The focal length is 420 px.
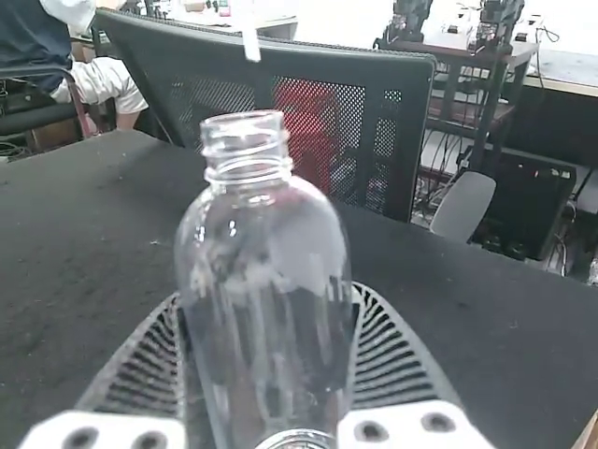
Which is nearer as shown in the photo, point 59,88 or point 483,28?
point 483,28

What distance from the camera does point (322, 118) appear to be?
0.529 metres

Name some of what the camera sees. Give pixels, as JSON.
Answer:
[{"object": "open bottle", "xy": [261, 243]}]

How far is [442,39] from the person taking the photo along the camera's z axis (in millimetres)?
1204

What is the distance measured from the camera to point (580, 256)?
5.840 ft

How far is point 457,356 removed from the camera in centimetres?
32.7

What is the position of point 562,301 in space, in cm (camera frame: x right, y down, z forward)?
(23.6, 7.1, 37.4)

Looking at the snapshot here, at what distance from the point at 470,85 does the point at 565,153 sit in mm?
780

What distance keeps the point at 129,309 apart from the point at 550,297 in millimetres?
372

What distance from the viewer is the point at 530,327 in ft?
1.149

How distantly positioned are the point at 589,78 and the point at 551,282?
146.5 centimetres

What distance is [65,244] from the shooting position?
46.0 cm

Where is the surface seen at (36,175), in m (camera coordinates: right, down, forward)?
(-0.354, -0.062, 0.588)

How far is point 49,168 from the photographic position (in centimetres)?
60.4

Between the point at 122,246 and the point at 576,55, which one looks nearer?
the point at 122,246

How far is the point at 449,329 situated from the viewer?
34.9 cm

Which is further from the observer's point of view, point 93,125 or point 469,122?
point 93,125

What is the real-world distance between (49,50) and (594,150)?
2027mm
